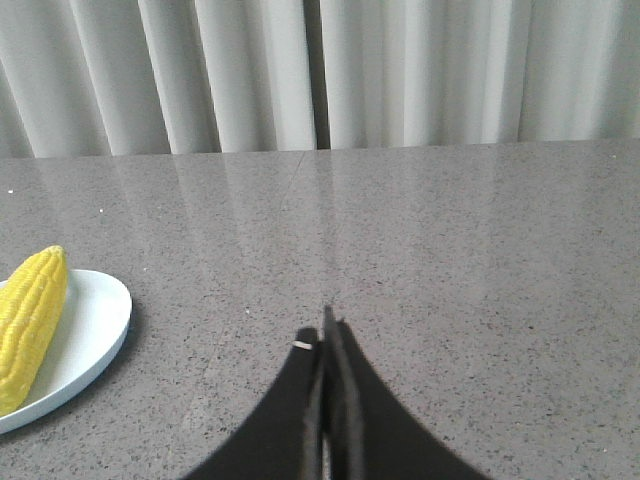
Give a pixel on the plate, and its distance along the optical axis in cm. (90,330), 40.5 cm
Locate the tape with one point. No tape in view
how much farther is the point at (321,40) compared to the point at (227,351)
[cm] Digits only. 34.7
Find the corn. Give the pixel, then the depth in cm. (30,320), 36.3 cm
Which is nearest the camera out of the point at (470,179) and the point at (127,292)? point at (127,292)
